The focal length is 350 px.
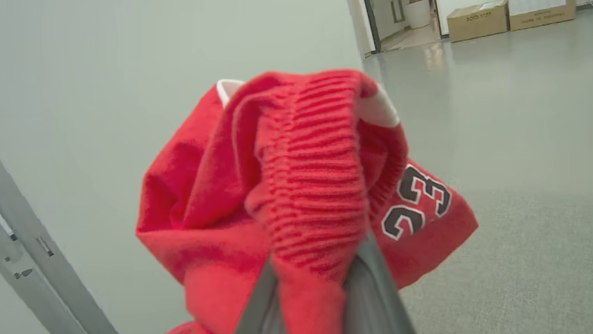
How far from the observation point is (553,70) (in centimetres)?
178.0

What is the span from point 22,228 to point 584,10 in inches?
145.37

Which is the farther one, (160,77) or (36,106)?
(160,77)

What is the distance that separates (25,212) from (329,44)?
27.76 inches

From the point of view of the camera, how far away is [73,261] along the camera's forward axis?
480 millimetres

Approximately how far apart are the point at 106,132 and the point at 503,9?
317.6 centimetres

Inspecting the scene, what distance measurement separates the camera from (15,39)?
41.7 cm

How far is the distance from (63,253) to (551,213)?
62.3 centimetres

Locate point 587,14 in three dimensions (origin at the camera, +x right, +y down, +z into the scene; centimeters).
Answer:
(226.3, -118.9, 249.7)

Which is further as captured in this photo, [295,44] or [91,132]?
[295,44]

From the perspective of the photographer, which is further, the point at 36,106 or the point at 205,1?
the point at 205,1

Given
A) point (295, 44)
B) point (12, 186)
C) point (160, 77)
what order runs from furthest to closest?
point (295, 44) > point (160, 77) > point (12, 186)

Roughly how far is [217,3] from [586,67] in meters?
1.948

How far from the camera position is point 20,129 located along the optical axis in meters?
0.426

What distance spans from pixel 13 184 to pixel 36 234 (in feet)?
0.226

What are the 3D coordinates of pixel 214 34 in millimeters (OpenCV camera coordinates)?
(-146, -237, 623)

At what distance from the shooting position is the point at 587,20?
2373mm

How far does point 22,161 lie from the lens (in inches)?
16.97

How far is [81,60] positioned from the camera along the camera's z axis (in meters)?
0.474

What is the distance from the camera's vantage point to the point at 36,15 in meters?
0.431

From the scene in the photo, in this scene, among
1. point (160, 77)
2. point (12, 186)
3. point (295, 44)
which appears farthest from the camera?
point (295, 44)

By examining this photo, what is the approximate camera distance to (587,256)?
31.5 centimetres

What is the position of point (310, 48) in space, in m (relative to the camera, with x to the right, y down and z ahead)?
(0.034, -0.280, 0.814)
